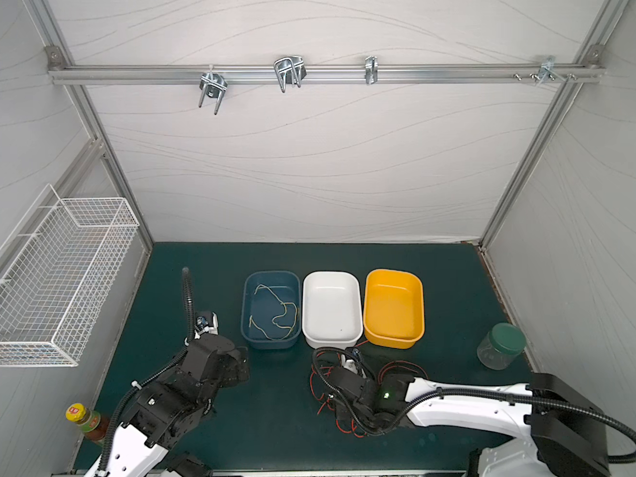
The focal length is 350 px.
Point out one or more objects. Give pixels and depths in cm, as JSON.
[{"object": "yellow cable", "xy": [284, 303], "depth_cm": 106.7}, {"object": "green lid glass jar", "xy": [495, 351], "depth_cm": 88.1}, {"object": "blue plastic bin", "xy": [270, 306], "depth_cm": 106.6}]
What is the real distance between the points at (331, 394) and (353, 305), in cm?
47.1
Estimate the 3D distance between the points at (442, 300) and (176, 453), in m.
0.760
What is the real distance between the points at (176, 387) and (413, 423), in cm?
38.1
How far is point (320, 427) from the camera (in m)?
0.843
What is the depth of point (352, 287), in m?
1.073
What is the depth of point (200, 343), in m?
0.541
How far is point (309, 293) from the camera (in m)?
1.090
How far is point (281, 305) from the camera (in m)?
1.065
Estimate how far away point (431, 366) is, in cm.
94.5
